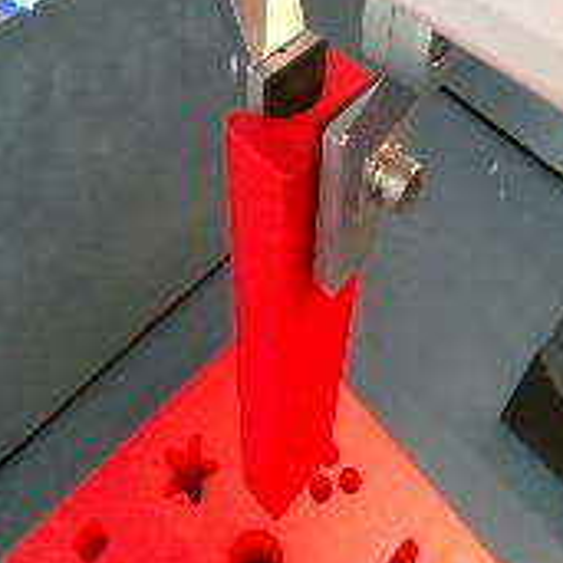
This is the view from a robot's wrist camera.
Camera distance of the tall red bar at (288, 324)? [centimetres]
Roughly 15.1 centimetres.
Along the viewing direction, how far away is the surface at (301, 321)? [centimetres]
Roughly 15.6 centimetres.
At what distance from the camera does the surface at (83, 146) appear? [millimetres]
Roughly 415 millimetres.
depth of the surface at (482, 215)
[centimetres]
Roughly 52.5 centimetres.
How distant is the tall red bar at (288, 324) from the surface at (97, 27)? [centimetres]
Roughly 35.0 centimetres.
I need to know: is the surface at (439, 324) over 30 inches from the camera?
No.
